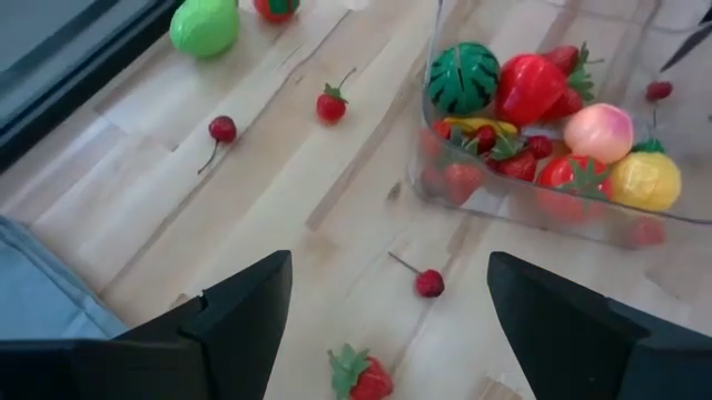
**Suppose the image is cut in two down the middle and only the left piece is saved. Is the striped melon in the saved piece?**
No.

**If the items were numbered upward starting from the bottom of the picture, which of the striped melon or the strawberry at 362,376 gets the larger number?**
The striped melon.

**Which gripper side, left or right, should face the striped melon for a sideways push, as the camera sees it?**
Right.

